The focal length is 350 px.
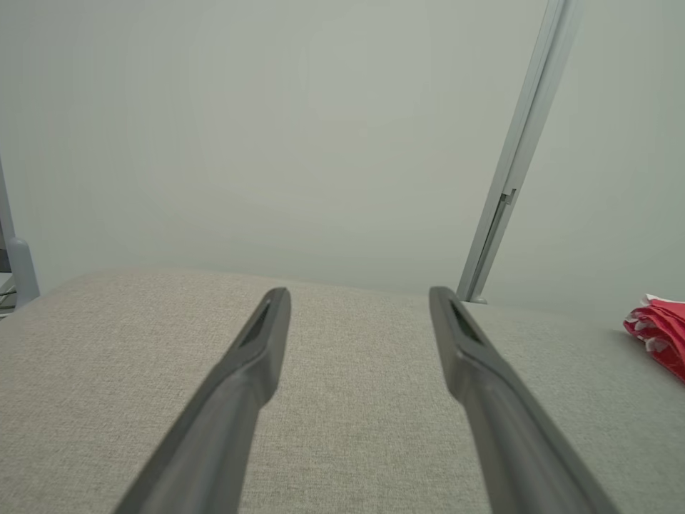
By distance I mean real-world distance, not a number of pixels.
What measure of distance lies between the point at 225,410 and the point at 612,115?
861 mm

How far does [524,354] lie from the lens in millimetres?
372

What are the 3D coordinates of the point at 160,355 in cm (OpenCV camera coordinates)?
(-15.2, 8.3, 30.6)

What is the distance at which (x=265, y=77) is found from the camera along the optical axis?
2.043ft

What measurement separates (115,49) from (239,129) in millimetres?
237

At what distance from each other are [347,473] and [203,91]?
0.644 meters

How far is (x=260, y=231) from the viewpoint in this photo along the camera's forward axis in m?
0.737

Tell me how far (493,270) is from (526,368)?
48.1cm

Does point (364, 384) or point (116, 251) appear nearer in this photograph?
point (364, 384)

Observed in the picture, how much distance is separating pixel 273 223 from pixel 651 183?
2.666ft

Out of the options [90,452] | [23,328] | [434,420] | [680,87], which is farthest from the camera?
[680,87]

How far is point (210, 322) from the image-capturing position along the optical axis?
1.180 feet

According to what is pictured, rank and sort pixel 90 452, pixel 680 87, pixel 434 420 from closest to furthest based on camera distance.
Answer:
1. pixel 90 452
2. pixel 434 420
3. pixel 680 87

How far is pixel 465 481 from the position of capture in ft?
0.741

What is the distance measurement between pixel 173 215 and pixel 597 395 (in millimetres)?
740

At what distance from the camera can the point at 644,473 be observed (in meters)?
0.244

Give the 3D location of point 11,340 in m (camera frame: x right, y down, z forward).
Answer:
(-0.291, 0.074, 0.316)

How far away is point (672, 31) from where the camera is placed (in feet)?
1.897

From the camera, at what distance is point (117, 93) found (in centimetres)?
63.0

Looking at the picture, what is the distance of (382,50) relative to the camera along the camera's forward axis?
0.605 meters

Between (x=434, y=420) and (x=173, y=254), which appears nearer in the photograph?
(x=434, y=420)

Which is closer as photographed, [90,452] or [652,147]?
[90,452]

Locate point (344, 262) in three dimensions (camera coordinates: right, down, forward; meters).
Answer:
(0.005, 0.013, 0.766)
